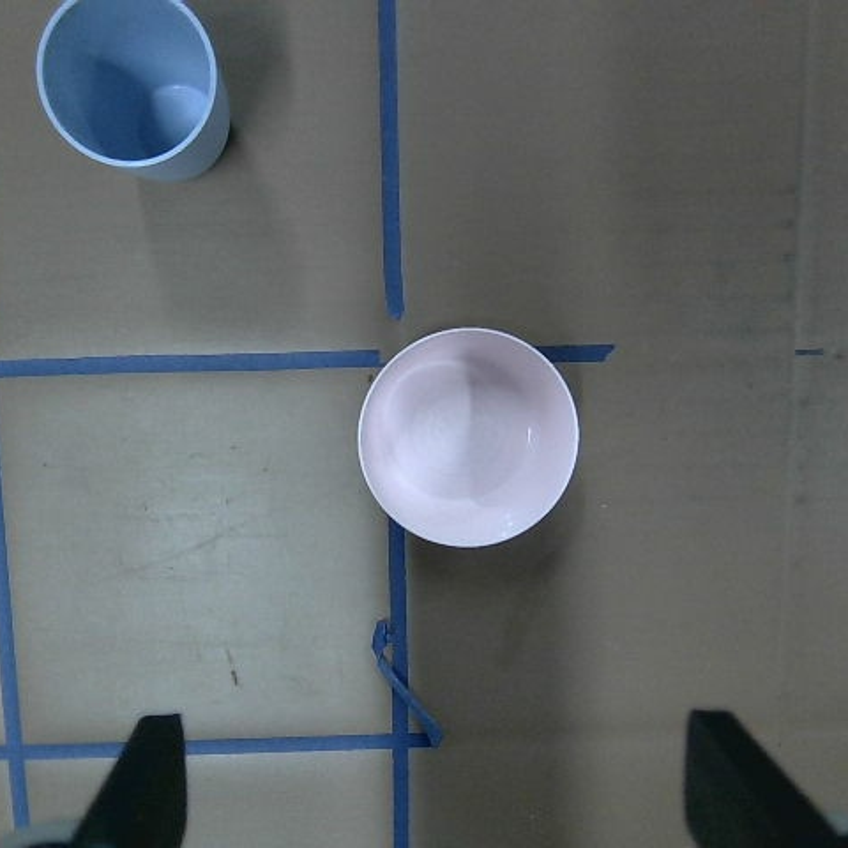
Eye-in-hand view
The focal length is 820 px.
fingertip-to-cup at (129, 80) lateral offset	14.4 cm left
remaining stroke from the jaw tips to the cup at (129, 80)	30.0 cm
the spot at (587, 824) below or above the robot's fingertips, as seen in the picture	below
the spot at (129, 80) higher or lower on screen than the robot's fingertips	higher
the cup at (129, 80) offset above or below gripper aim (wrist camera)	21.3 cm up
